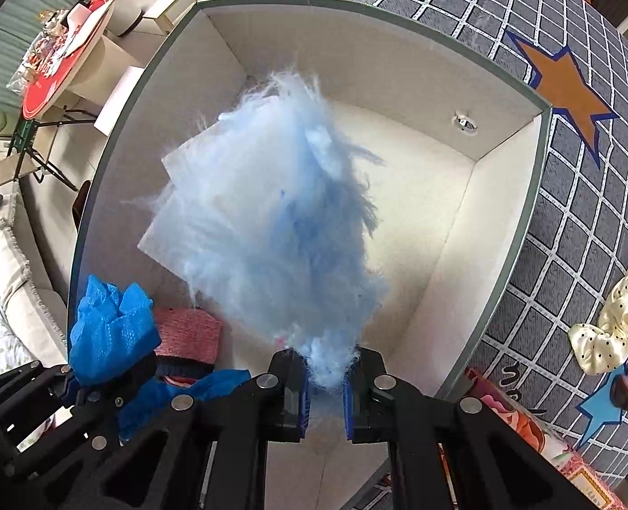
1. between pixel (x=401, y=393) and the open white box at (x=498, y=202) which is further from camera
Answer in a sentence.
Measured from the camera, the farther of pixel (x=401, y=393) and the open white box at (x=498, y=202) is the open white box at (x=498, y=202).
